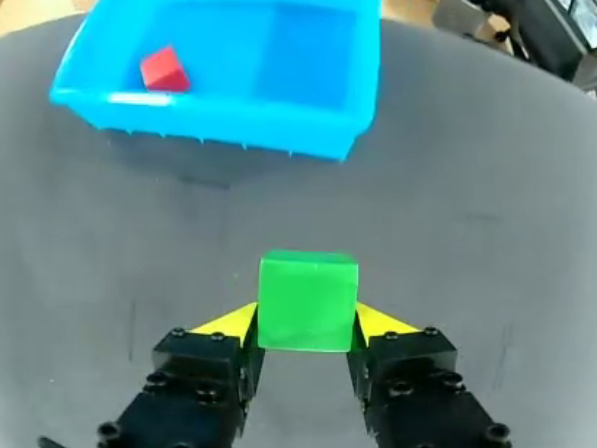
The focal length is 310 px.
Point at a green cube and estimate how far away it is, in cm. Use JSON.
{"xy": [307, 291], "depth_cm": 9.6}
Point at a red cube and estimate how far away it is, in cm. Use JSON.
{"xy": [162, 70], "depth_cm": 19.7}
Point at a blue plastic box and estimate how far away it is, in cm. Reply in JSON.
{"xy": [268, 22], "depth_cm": 24.3}
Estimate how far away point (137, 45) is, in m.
0.23
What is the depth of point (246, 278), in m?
0.20
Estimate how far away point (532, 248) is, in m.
0.21
